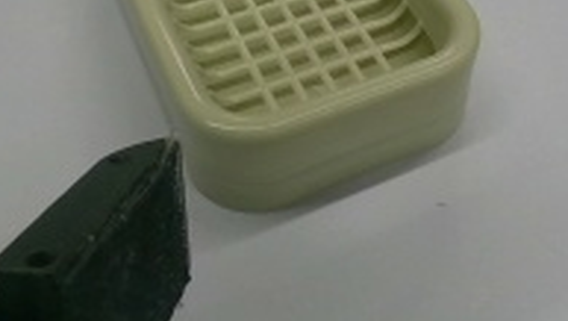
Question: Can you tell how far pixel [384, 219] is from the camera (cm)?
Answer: 17 cm, roughly.

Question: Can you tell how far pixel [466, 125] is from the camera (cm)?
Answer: 19 cm, roughly.

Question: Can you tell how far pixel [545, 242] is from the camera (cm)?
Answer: 17 cm, roughly.

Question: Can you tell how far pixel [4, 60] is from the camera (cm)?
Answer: 21 cm, roughly.

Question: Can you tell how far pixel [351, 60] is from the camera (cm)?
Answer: 18 cm, roughly.

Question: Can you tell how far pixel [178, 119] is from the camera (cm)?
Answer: 17 cm, roughly.

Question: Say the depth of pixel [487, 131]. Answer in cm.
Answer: The camera is 19 cm from pixel [487, 131].

